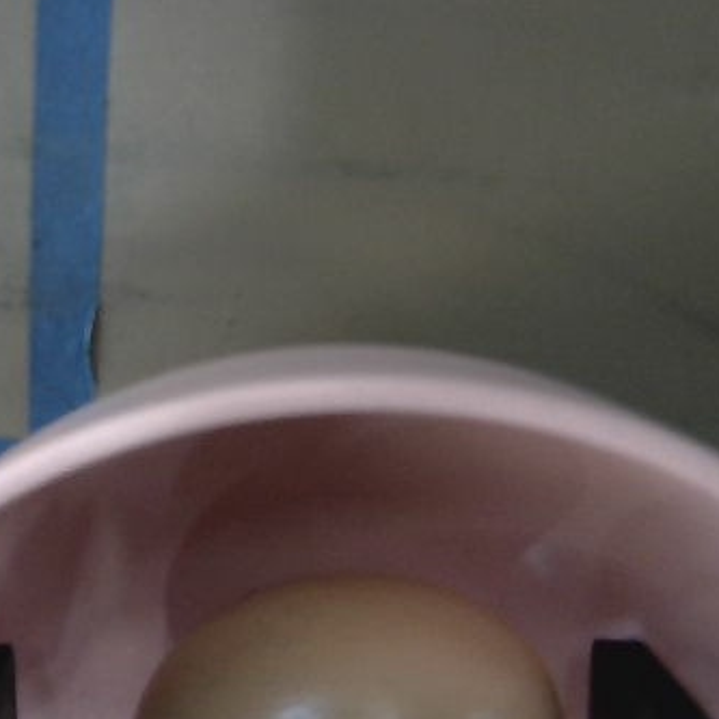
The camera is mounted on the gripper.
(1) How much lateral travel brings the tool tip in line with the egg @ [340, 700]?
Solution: right 0.003 m
